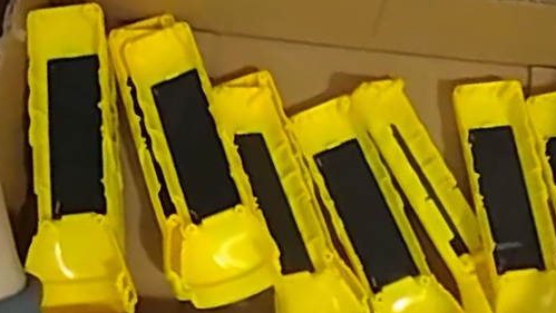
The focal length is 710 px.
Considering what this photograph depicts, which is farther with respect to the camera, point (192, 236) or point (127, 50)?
point (127, 50)

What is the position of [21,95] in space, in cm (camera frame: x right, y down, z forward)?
(-14.5, -3.5, 40.1)

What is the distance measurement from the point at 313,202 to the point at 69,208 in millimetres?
139

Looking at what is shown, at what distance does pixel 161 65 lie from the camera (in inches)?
16.87

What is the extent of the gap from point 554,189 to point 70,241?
0.924 ft

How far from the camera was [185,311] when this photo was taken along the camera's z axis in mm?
419

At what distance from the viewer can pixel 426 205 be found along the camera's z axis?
1.350ft

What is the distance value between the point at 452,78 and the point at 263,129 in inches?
5.13

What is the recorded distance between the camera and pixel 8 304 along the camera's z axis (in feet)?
0.995

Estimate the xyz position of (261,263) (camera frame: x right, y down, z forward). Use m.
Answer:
(-0.009, 0.058, 0.384)

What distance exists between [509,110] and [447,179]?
0.061 meters

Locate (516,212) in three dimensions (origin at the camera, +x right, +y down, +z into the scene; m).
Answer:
(0.146, 0.034, 0.438)

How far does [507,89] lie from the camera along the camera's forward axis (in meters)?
0.450

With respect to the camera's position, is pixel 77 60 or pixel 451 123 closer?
pixel 77 60

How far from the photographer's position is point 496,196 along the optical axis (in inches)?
17.42

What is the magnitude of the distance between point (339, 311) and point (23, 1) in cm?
24.8

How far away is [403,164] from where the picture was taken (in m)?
0.413

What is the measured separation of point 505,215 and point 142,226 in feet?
0.730

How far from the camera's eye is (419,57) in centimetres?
45.7

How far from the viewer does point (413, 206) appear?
1.351 feet

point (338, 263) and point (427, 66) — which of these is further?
point (427, 66)
